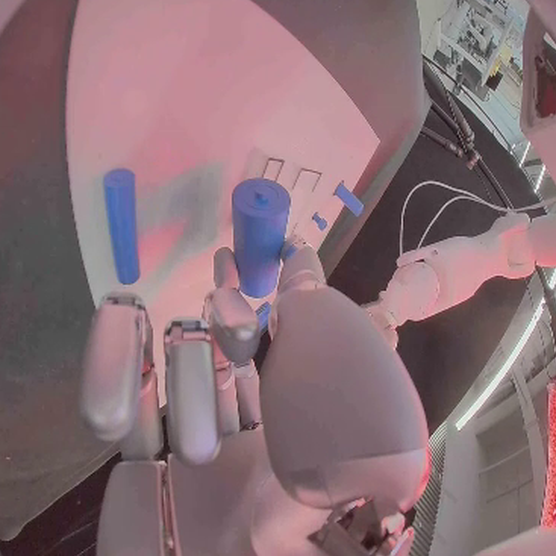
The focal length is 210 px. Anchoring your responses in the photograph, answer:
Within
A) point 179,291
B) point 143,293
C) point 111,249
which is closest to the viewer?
point 111,249

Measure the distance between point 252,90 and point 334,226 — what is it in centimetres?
35.1

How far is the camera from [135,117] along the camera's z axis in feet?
0.224

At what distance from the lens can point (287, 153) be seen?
165 mm

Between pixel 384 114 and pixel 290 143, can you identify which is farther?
pixel 384 114

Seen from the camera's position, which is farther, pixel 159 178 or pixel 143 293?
pixel 143 293

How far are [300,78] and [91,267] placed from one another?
0.546 feet

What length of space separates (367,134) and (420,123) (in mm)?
403

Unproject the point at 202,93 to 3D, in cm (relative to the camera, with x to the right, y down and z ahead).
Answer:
(-3.7, -7.6, 8.5)

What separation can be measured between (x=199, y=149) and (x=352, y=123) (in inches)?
7.48

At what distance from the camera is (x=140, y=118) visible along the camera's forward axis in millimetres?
70

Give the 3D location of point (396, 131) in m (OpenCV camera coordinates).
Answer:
(0.240, -0.247, 0.345)

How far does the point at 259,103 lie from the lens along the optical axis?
0.115m

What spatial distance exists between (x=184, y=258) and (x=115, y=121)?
3.75 inches

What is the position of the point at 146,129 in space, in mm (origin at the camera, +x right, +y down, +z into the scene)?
(-60, -57, 75)

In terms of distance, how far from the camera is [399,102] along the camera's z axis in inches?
10.69

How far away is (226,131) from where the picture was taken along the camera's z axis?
111mm

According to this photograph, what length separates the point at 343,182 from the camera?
0.290 metres

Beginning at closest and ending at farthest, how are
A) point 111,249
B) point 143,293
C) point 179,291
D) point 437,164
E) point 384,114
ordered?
point 111,249
point 143,293
point 179,291
point 384,114
point 437,164

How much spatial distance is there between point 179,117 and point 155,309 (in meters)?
0.121

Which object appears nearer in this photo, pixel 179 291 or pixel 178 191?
pixel 178 191

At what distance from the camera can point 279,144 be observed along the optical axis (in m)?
0.152

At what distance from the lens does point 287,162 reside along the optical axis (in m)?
0.151
